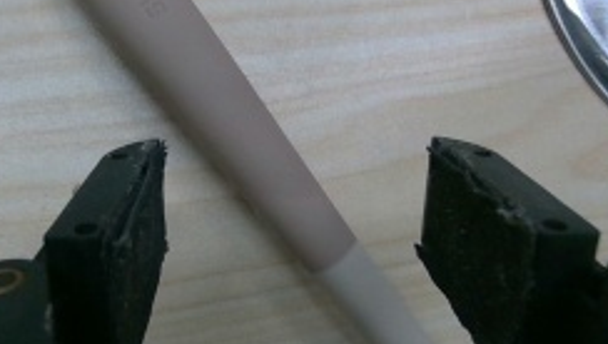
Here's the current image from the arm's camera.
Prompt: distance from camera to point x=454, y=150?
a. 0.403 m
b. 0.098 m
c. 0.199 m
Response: b

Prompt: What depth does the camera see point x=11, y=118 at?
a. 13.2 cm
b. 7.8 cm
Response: a

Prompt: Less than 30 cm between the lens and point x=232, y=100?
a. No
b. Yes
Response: b

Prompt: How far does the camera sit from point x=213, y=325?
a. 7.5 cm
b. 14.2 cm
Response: b

